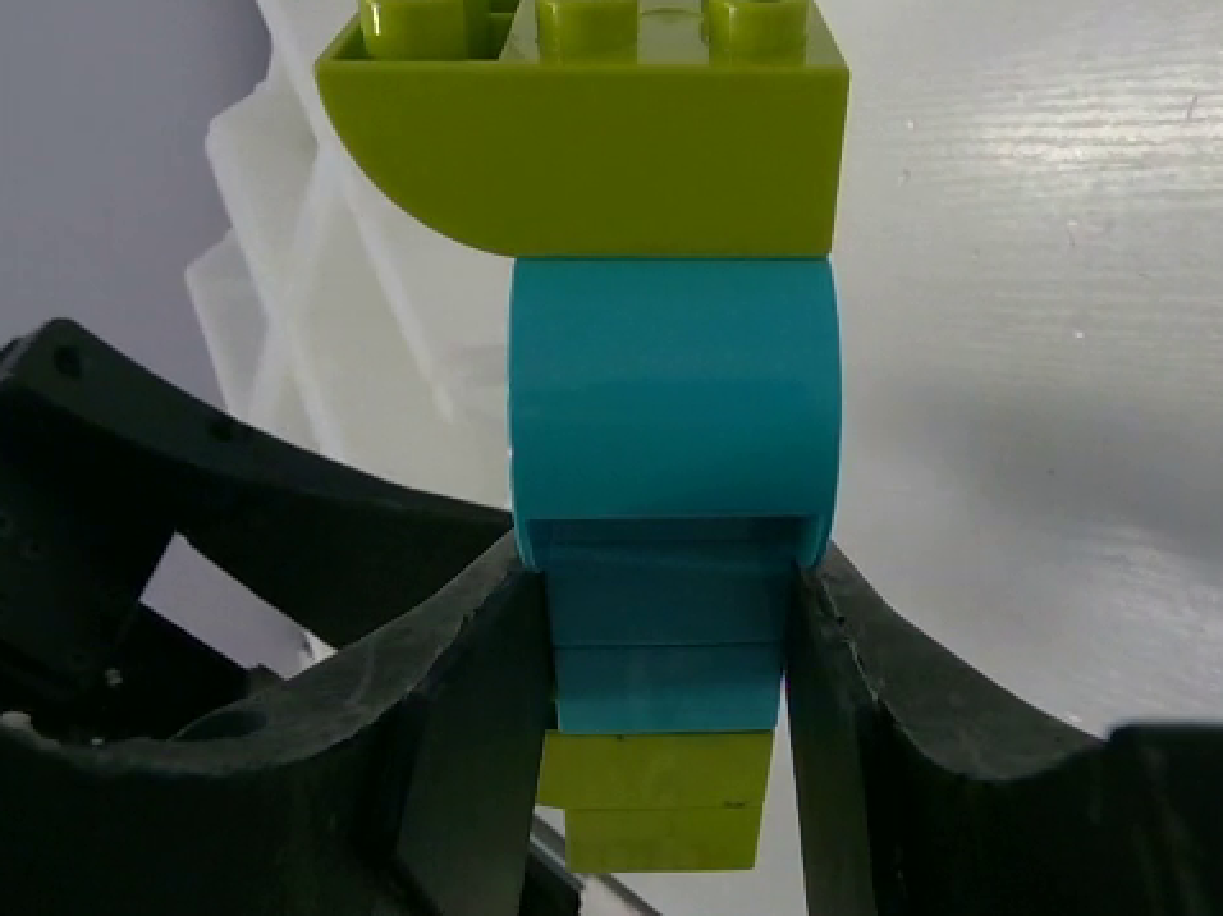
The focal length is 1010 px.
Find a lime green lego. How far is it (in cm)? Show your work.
Location: (576, 139)
Opposite edges: (323, 99), (845, 99)
Span in pixels = 845 - 323 = 522 px
Actual span ~ 5.0 cm
Depth = focal length * actual span / span in pixels = 1010 * 5.0 / 522 = 9.7 cm
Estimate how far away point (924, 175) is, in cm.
28.7
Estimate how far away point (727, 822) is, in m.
0.16
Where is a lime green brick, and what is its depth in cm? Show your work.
Location: (612, 843)
Opposite edges: (566, 843), (757, 837)
Span in pixels = sqrt((757 - 566)**2 + (843 - 837)**2) = 191 px
Actual span ~ 3.0 cm
Depth = focal length * actual span / span in pixels = 1010 * 3.0 / 191 = 15.9 cm
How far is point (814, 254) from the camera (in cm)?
11.0
